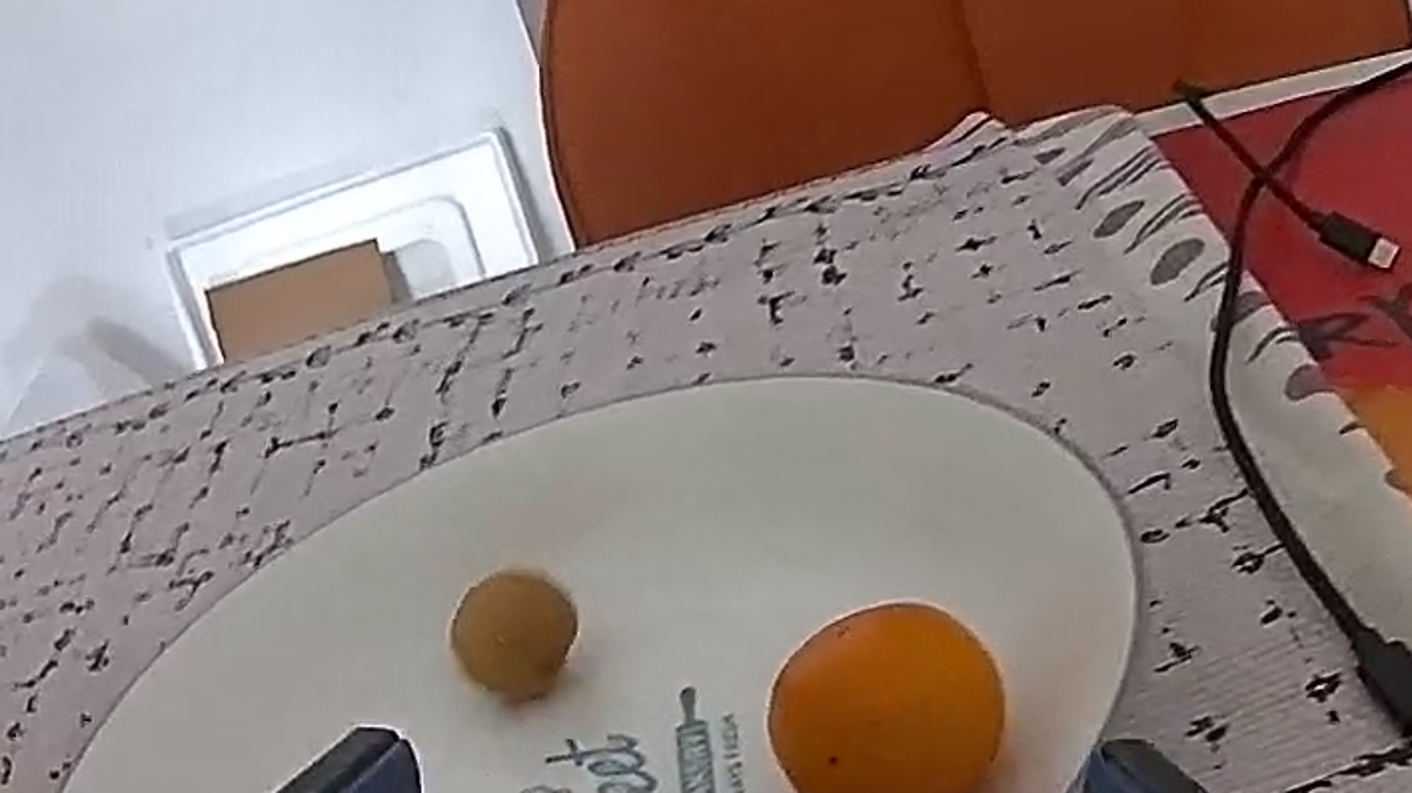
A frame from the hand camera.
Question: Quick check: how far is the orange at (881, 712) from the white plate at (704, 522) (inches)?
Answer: 4.1 in

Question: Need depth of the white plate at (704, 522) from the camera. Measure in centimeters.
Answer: 32.4 cm

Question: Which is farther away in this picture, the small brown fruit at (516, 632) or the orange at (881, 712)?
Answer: the small brown fruit

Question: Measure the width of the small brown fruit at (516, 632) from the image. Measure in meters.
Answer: 0.025 m

